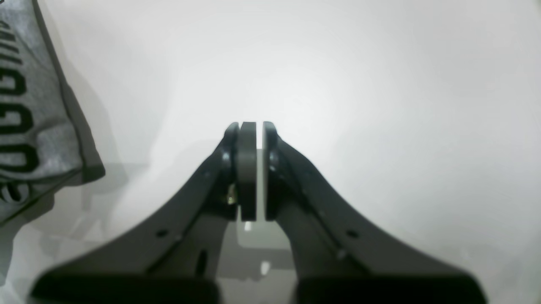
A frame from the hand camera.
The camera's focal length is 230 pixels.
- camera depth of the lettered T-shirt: 0.13 m
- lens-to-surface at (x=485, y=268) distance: 0.14 m
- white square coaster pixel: Not visible
